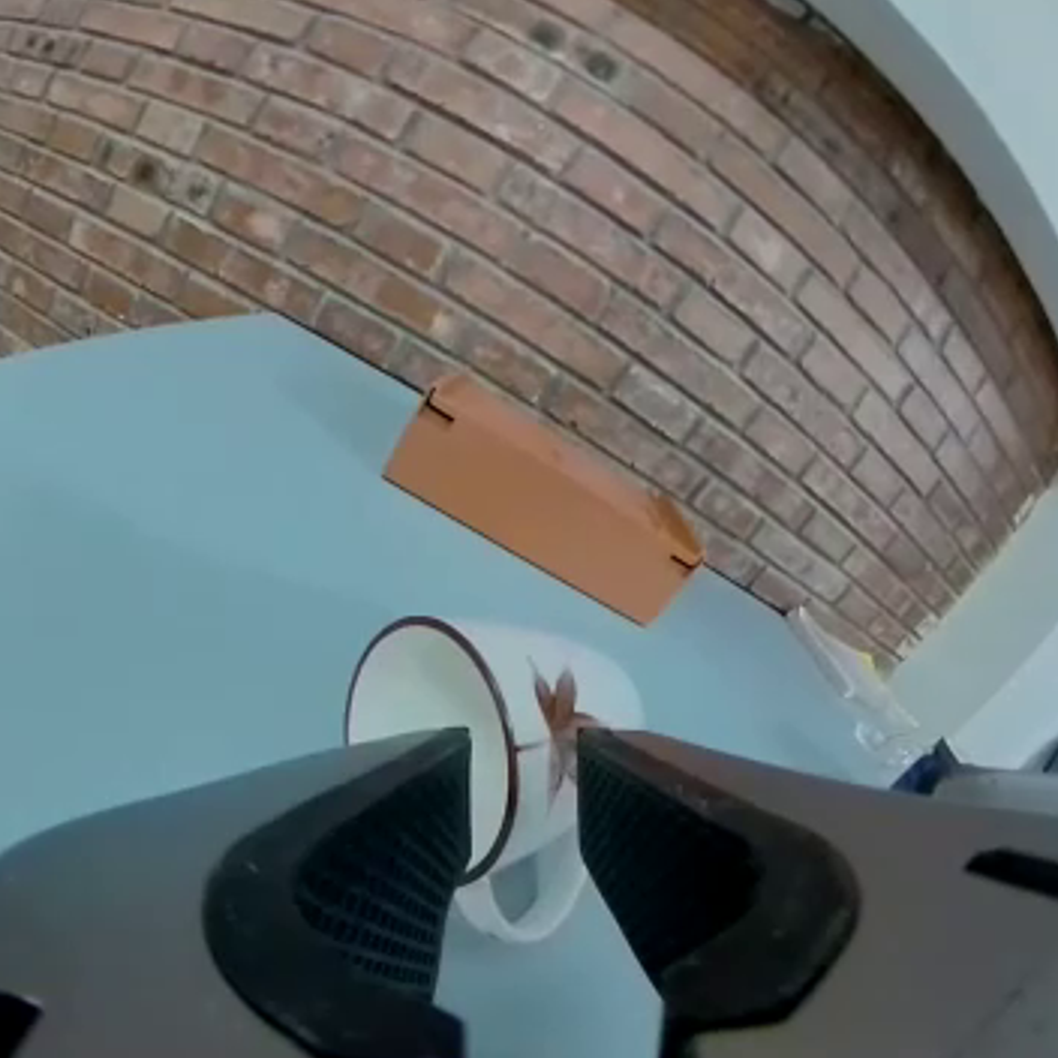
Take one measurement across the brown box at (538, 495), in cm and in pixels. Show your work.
Actual span ≈ 23.3 cm
Edges: (412, 419), (682, 581)
Span in pixels = √((682 − 412)² + (581 − 419)²) = 315 px
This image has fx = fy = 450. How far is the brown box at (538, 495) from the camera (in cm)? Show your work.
Distance = focal length × actual span ÷ span in pixels = 450 × 23.3 ÷ 315 = 33.3 cm
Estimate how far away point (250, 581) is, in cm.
18.5
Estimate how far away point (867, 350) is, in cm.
50.1
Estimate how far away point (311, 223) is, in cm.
44.3
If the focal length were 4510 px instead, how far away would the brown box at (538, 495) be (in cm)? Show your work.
Distance = focal length × actual span ÷ span in pixels = 4510 × 23.3 ÷ 315 = 333.6 cm
